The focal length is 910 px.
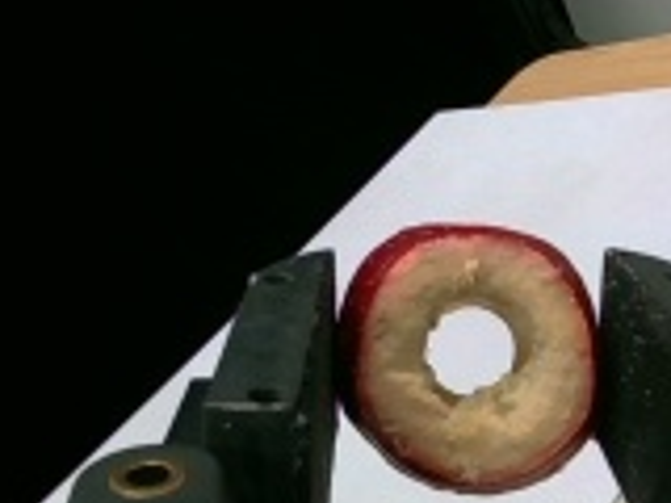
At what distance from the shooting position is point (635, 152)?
43.1 cm

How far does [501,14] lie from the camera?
1479 mm

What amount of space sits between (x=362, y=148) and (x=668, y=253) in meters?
1.062

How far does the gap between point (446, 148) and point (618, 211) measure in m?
0.183

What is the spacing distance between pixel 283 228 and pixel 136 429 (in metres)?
0.849

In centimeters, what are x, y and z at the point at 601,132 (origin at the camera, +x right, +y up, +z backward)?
(14.0, 6.2, -46.9)

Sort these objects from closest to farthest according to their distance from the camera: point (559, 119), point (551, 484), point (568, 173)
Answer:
point (551, 484), point (568, 173), point (559, 119)

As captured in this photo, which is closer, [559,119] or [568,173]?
[568,173]

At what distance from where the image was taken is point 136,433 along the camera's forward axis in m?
0.492

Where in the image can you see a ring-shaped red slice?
(471, 354)

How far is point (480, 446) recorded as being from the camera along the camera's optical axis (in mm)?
82

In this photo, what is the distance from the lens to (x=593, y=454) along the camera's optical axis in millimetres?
295

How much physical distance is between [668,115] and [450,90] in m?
1.063

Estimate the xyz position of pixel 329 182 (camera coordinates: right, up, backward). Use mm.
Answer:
(-7, 103, -1377)

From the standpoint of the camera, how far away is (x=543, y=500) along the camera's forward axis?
29.1cm

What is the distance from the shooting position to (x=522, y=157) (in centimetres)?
49.8

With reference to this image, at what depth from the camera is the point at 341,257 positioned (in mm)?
521
